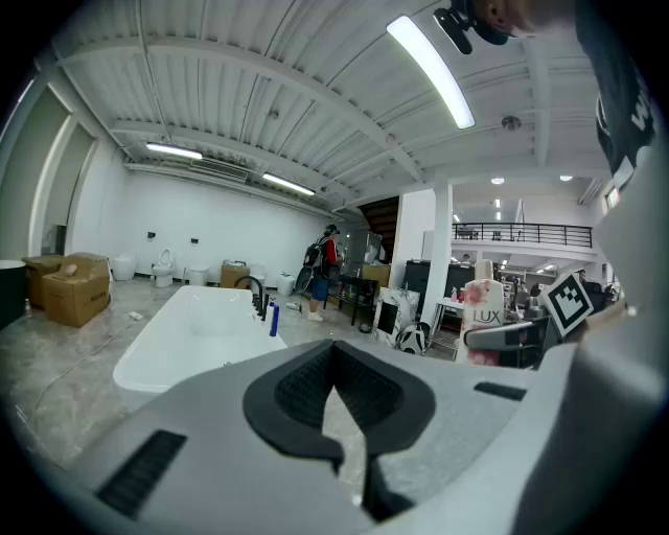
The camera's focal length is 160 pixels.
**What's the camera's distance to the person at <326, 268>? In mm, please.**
2536 mm.

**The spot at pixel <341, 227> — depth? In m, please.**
Approximately 5.334 m.

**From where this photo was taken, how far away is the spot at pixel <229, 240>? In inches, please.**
Depth: 135.5 in.

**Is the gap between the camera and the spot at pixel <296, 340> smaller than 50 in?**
No

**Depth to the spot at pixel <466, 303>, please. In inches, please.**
I'd say 7.9 in.

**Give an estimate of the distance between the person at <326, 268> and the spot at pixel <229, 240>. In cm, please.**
About 269.6 cm, straight-line.

